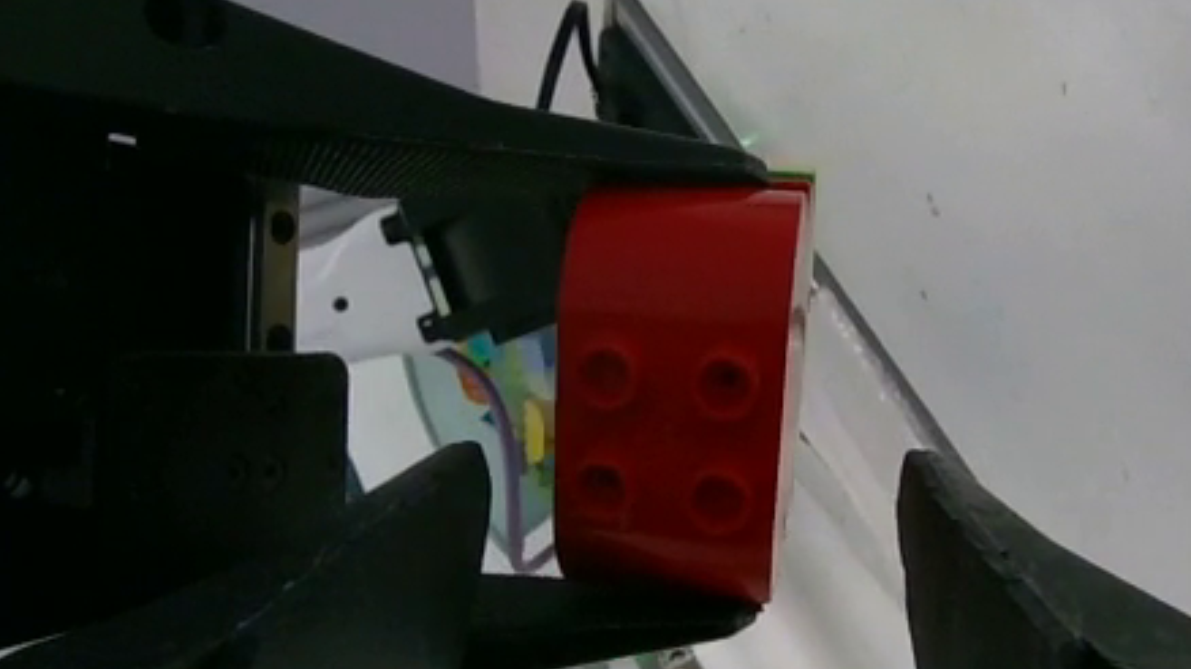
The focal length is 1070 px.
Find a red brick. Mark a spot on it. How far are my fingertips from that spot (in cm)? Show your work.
Where the fingertips would meet: pixel (690, 461), depth ≈ 14.9 cm
Red brick: pixel (683, 390), depth ≈ 14.3 cm
Ahead = object depth - fingertip depth = 14.3 - 14.9 = -0.6 cm
Right of the fingertips ≈ -0.1 cm
Down from the fingertips ≈ -1.0 cm
Total distance = sqrt(ahead^2 + right^2 + down^2) = sqrt((-0.6)^2 + (-0.1)^2 + (-1.0)^2) = 1.2 cm
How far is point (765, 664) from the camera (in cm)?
75.5
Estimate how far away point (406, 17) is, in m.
0.761
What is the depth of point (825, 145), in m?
0.440
